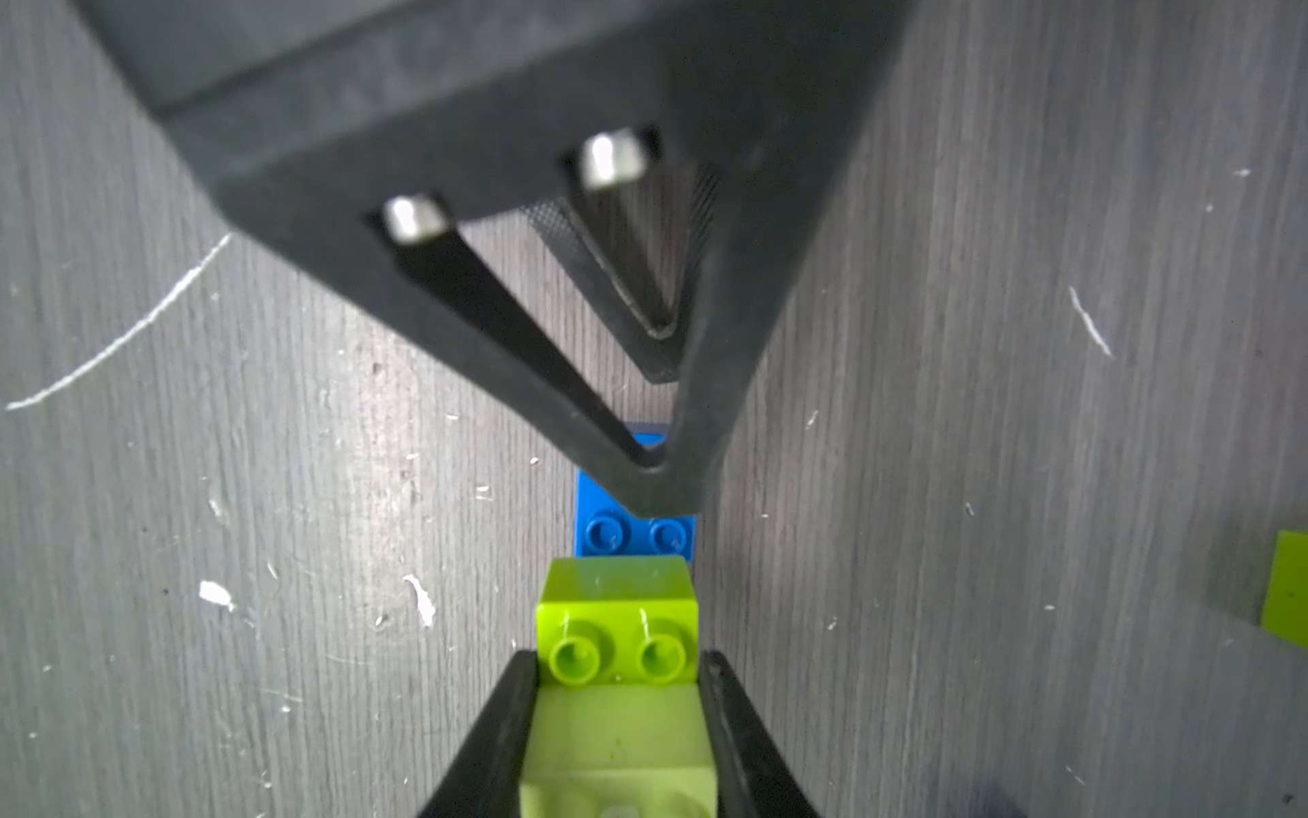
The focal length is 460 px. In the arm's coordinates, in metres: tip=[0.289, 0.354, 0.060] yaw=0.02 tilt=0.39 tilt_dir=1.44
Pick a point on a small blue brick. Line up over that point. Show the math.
Small blue brick: at (610, 532)
Where the gripper would land: (636, 673)
Offset right in the image ~ -0.005 m
Offset up in the image ~ 0.020 m
Image right, in the arm's axes = (cos(yaw), sin(yaw)) = (cos(0.02), sin(0.02)) = (1.000, 0.020)
Image up, in the arm's axes = (-sin(yaw), cos(yaw)) = (-0.020, 1.000)
Move = offset right * image right + offset up * image up = -0.005 * (1.000, 0.020) + 0.020 * (-0.020, 1.000) = (-0.005, 0.020) m
New position = tip + move = (0.289, 0.354) + (-0.005, 0.020) = (0.284, 0.374) m
Distance to move = sqrt((-0.005)**2 + 0.020**2) = 0.021 m
Already lined up (within 0.02 m)? 0.021 >= 0.02, so no
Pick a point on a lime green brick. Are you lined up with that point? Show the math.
Lime green brick: at (620, 609)
Where the gripper would land: (636, 673)
Offset right in the image ~ -0.004 m
Offset up in the image ~ 0.016 m
Image right, in the arm's axes = (cos(yaw), sin(yaw)) = (cos(0.02), sin(0.02)) = (1.000, 0.020)
Image up, in the arm's axes = (-sin(yaw), cos(yaw)) = (-0.020, 1.000)
Move = offset right * image right + offset up * image up = -0.004 * (1.000, 0.020) + 0.016 * (-0.020, 1.000) = (-0.004, 0.016) m
New position = tip + move = (0.289, 0.354) + (-0.004, 0.016) = (0.285, 0.370) m
Distance to move = sqrt((-0.004)**2 + 0.016**2) = 0.016 m
Lined up (within 0.02 m)? 0.016 < 0.02, so yes
